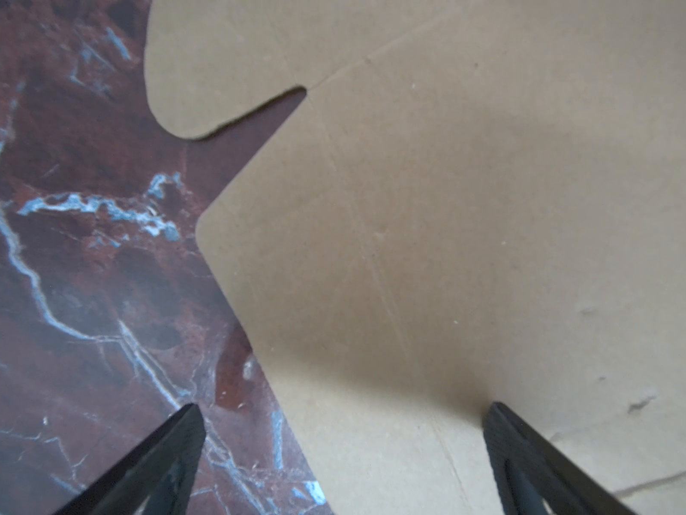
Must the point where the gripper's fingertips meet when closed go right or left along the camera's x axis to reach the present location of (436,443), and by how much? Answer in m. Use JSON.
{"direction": "right", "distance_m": 0.033}

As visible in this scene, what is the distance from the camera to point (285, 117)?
86 mm

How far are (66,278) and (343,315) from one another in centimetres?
9.7

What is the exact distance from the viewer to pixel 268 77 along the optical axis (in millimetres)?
84

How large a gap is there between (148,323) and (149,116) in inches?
2.52

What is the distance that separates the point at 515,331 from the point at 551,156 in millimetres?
50

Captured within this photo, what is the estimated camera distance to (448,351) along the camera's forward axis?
0.311 ft

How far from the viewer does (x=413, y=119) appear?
0.274 feet

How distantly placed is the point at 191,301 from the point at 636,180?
0.14 meters

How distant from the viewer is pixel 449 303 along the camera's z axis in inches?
3.62

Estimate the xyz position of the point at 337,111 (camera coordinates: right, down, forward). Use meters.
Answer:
(-0.002, -0.040, 0.085)

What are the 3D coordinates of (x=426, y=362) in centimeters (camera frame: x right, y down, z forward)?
(2.8, 3.3, 9.6)

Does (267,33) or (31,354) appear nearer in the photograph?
(267,33)

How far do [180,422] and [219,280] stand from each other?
0.131 ft

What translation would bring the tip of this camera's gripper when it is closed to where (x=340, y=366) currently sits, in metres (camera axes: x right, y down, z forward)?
(0.000, -0.016, 0.004)

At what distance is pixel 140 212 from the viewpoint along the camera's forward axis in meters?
0.09

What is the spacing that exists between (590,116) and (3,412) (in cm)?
22.2

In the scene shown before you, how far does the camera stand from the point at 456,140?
0.274 ft

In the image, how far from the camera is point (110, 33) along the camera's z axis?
0.09m

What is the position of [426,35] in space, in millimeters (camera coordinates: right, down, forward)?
(23, -57, 80)

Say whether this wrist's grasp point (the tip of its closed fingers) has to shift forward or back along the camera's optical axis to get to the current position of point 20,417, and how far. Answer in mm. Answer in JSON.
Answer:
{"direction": "forward", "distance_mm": 17}

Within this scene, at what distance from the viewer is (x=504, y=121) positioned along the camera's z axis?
0.08 m

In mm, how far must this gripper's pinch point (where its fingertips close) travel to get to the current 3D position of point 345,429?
10

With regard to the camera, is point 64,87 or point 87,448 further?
point 87,448

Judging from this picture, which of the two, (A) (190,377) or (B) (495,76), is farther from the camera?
(A) (190,377)
